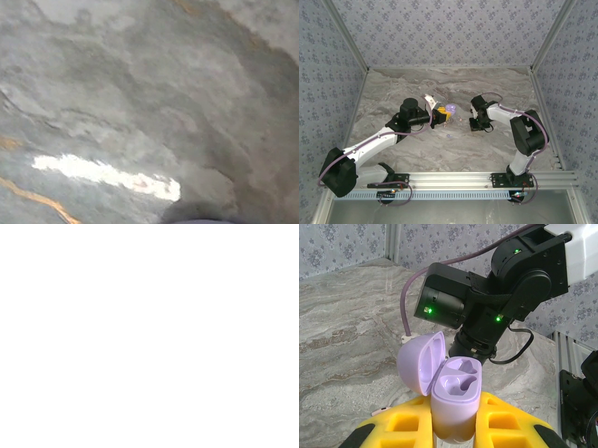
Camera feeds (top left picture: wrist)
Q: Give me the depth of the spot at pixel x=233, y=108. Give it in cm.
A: Depth: 7.8 centimeters.
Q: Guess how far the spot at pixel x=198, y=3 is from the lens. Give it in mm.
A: About 76 millimeters.
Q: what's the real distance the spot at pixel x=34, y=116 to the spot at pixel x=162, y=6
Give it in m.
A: 0.036 meters
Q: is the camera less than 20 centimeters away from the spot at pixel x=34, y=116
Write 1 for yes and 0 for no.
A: 1
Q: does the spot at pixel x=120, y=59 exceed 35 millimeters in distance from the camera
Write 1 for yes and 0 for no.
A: 1
